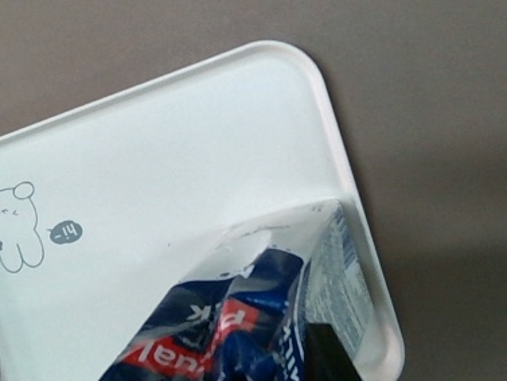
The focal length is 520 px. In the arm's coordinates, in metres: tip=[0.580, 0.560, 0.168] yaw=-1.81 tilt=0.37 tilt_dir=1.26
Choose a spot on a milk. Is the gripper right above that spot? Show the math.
Milk: pixel (261, 326)
Going straight down, the gripper lands at: (156, 335)
Error right in the picture ≈ 0.034 m
Error up in the picture ≈ 0.006 m
Picture right, in the arm's axes = (cos(yaw), sin(yaw)) = (cos(-1.81), sin(-1.81)) = (-0.237, -0.972)
Picture up, in the arm's axes = (-sin(yaw), cos(yaw)) = (0.972, -0.237)
Move = error right × picture right + error up × picture up = 0.034 × (-0.237, -0.972) + 0.006 × (0.972, -0.237) = (-0.002, -0.034) m
Target = tip + move = (0.580, 0.560) + (-0.002, -0.034) = (0.578, 0.526) m
Distance to move = √((-0.002)² + (-0.034)²) = 0.034 m
Lined up (within 0.02 m)? 0.034 ≥ 0.02, so no
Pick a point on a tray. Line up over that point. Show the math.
Tray: pixel (148, 171)
Going straight down, the gripper lands at: (156, 335)
Error right in the picture ≈ -0.079 m
Error up in the picture ≈ 0.027 m
Picture right, in the arm's axes = (cos(yaw), sin(yaw)) = (cos(-1.81), sin(-1.81)) = (-0.237, -0.972)
Picture up, in the arm's axes = (-sin(yaw), cos(yaw)) = (0.972, -0.237)
Move = error right × picture right + error up × picture up = -0.079 × (-0.237, -0.972) + 0.027 × (0.972, -0.237) = (0.045, 0.070) m
Target = tip + move = (0.580, 0.560) + (0.045, 0.070) = (0.625, 0.630) m
Distance to move = √(0.045² + 0.070²) = 0.083 m
Lined up to begin with (within 0.02 m)? 0.083 ≥ 0.02, so no
